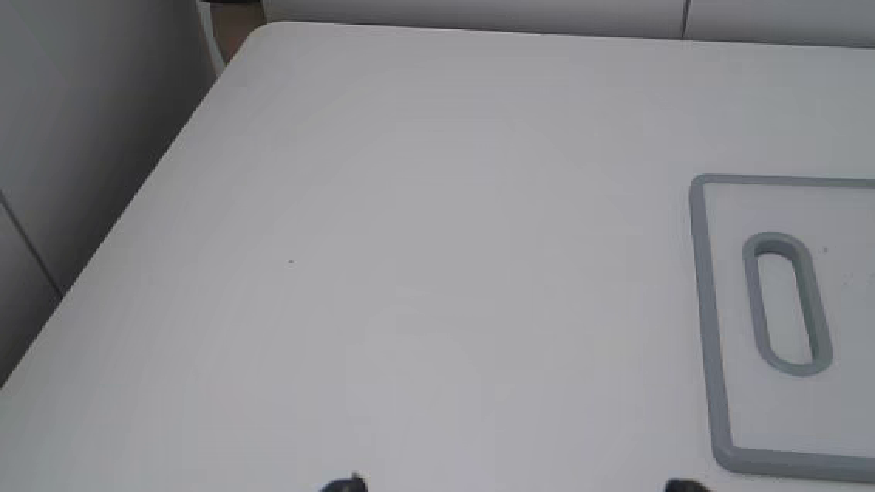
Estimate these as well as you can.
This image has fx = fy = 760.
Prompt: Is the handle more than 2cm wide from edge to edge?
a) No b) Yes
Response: b

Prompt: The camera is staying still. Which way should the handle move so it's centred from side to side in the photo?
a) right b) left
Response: b

